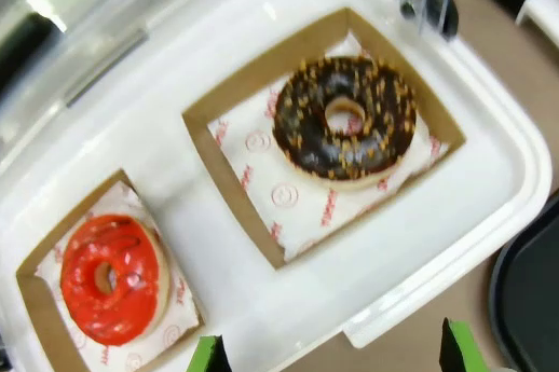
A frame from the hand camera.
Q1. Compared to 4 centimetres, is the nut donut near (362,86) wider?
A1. Yes.

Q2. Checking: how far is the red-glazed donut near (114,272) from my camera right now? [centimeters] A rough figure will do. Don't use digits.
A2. Twenty-five centimetres.

